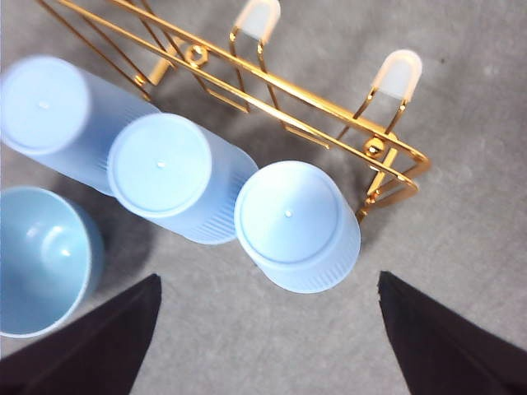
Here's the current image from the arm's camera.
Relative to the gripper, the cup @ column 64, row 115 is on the left.
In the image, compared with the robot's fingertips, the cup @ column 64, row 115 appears higher.
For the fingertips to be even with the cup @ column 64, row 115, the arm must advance 4.0 in.
